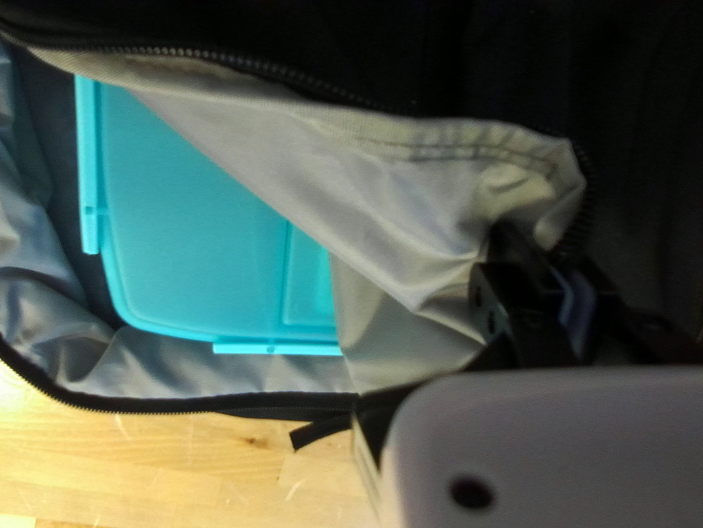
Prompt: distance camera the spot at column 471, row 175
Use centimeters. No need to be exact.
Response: 14 cm.

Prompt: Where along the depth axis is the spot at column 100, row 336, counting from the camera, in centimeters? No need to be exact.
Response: 27 cm.

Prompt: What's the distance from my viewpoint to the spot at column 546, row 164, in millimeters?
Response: 141 mm.

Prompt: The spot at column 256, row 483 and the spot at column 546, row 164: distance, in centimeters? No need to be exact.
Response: 33 cm.

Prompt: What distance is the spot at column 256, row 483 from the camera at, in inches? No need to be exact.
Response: 15 in.

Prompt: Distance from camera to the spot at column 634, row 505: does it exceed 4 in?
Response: No.

